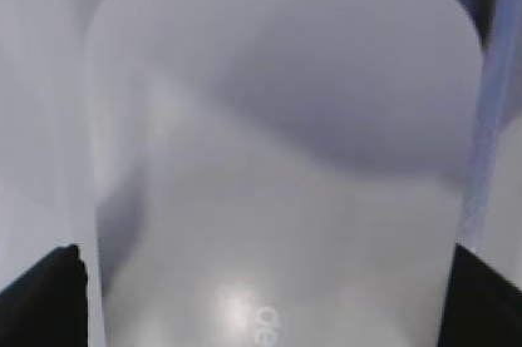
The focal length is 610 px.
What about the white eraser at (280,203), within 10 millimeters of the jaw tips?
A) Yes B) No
B) No
